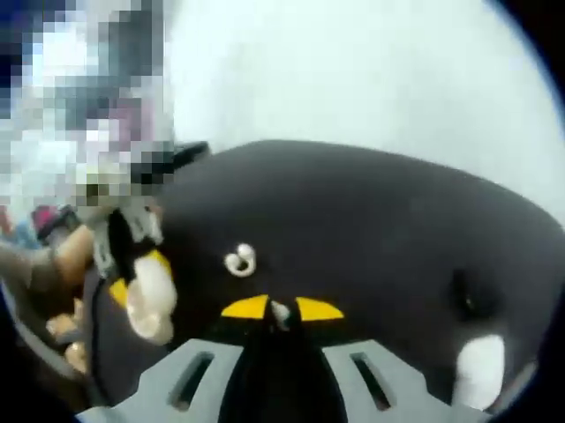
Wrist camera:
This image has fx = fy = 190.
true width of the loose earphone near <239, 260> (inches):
1.2
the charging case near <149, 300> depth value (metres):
0.090
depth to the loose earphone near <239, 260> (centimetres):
16.4
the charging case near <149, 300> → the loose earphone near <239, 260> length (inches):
3.5
